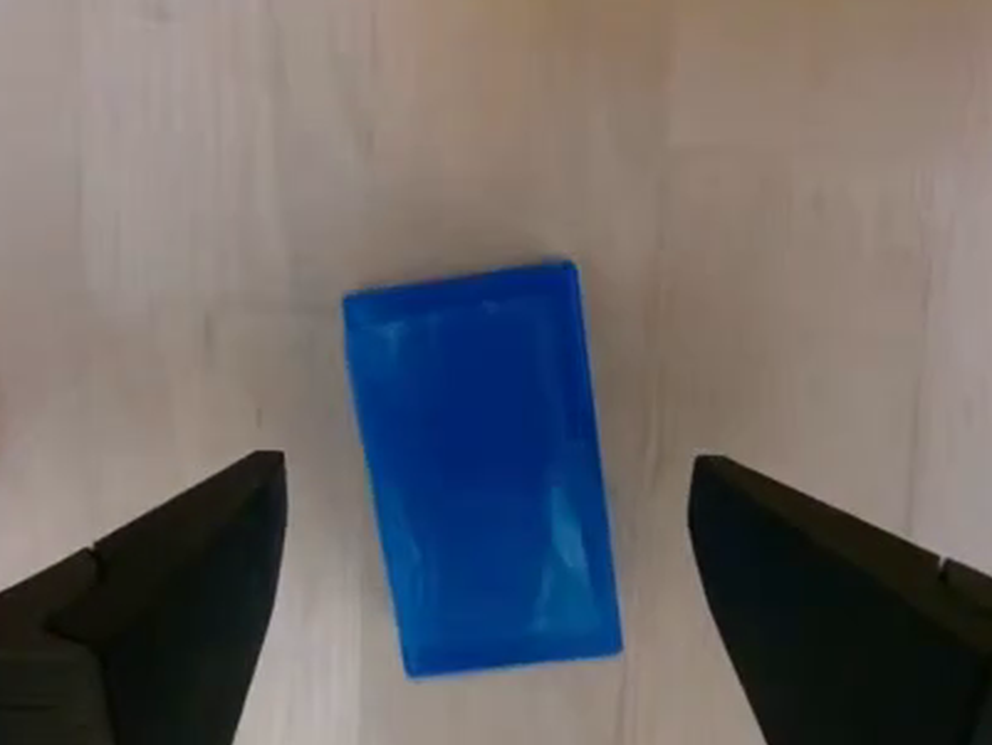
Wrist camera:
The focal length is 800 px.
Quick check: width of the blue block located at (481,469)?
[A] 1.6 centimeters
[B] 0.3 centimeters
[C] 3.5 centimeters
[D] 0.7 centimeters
[C] 3.5 centimeters
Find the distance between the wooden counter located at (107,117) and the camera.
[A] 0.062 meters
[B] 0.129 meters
[B] 0.129 meters
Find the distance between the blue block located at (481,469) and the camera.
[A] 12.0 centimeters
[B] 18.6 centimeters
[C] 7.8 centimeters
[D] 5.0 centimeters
[A] 12.0 centimeters
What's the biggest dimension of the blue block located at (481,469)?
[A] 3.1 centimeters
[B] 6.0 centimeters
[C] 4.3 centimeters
[B] 6.0 centimeters
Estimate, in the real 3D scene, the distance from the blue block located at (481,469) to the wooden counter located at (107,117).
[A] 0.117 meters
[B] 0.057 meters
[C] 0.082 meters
[C] 0.082 meters
